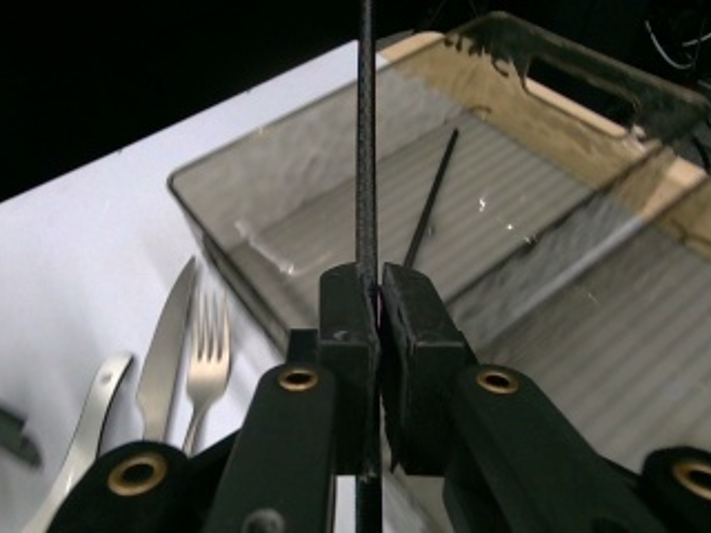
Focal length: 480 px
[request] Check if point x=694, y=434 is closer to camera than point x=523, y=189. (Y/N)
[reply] Y
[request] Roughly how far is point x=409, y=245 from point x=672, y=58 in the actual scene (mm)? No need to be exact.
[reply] 1315
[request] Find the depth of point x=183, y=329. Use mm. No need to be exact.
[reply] 281
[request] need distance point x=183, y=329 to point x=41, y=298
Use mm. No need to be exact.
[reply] 108
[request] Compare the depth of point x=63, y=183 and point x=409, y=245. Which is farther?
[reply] point x=63, y=183
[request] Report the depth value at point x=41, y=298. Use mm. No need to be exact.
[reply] 303
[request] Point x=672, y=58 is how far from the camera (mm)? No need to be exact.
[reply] 1261
